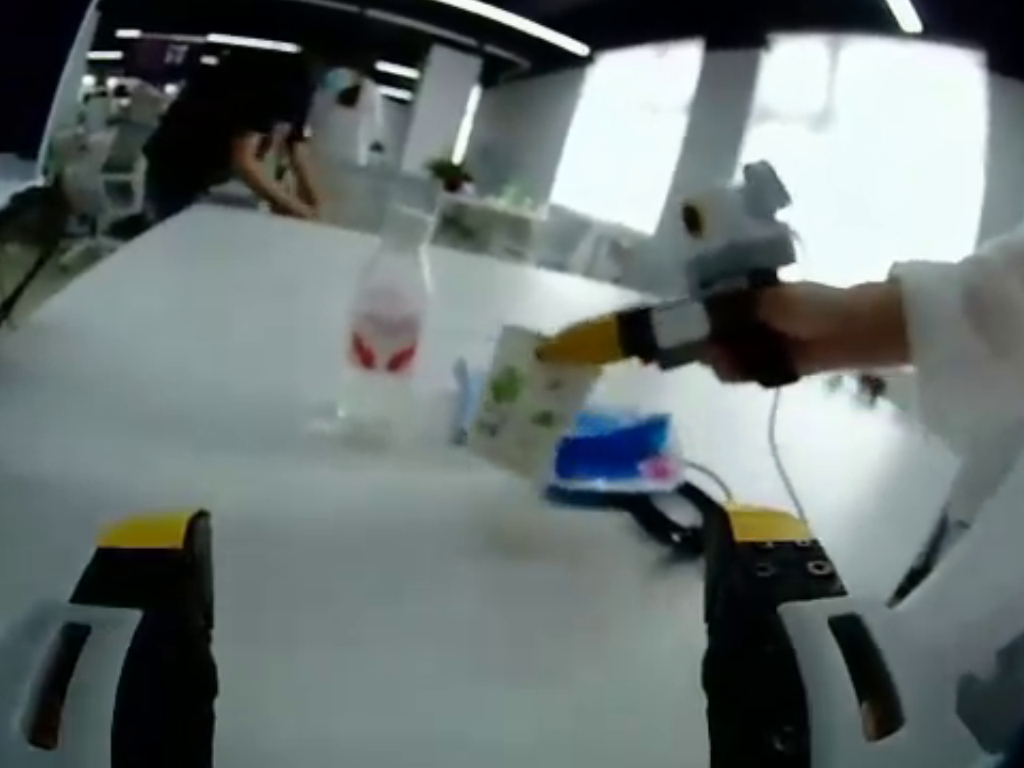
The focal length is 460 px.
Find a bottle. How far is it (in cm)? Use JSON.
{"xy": [389, 301], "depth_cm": 31.0}
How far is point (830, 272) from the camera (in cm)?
181.7
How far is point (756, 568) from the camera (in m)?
0.065
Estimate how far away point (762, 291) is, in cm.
22.6
